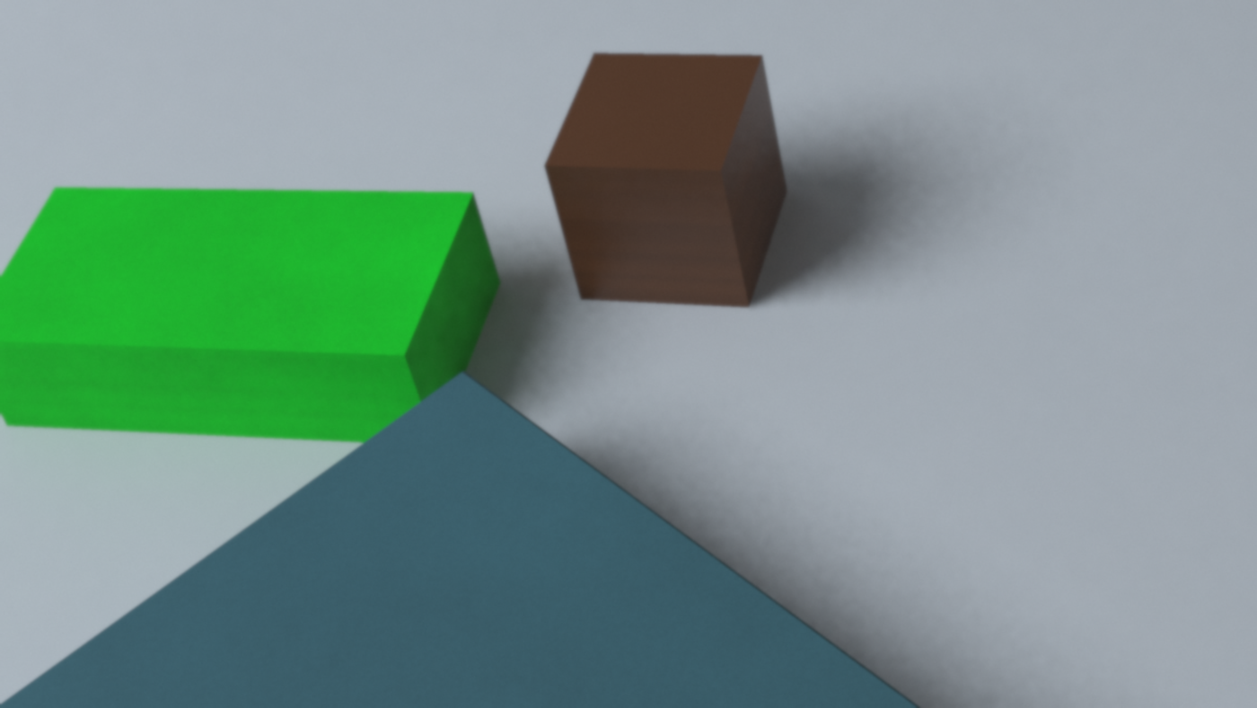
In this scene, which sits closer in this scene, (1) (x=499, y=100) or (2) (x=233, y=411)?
(2) (x=233, y=411)

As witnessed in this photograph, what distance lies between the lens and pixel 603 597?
1.141 ft

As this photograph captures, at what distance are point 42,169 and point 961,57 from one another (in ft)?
0.643

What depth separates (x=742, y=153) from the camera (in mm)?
414

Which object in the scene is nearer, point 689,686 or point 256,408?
point 689,686

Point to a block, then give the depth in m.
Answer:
[241,310], 0.414 m

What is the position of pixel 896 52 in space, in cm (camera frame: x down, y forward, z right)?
(-6.1, 47.0, 5.4)

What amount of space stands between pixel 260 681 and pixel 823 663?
0.085 meters

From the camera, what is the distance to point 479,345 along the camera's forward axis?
0.430 metres

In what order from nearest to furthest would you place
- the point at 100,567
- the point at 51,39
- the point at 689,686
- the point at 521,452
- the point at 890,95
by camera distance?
the point at 689,686, the point at 521,452, the point at 100,567, the point at 890,95, the point at 51,39

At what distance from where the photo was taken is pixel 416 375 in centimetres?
40.3

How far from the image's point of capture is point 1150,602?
1.175ft

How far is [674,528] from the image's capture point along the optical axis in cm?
35.5

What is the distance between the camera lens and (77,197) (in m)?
0.448

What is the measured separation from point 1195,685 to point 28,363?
21.5 cm

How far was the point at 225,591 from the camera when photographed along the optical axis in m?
0.363

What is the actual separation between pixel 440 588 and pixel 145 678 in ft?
0.154

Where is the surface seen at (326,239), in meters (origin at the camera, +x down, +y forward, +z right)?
(-0.021, 0.424, -0.055)
